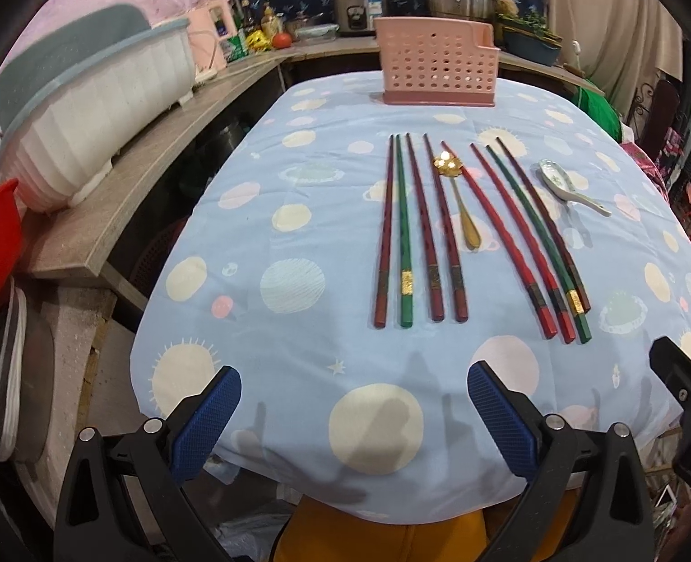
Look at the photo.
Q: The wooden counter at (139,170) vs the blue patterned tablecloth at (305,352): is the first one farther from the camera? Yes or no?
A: Yes.
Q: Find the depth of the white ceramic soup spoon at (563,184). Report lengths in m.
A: 0.218 meters.
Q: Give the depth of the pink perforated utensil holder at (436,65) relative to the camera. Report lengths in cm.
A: 29.6 centimeters.
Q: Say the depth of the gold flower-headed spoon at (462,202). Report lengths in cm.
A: 22.0 centimeters.
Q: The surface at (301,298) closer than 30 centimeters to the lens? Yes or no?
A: Yes.
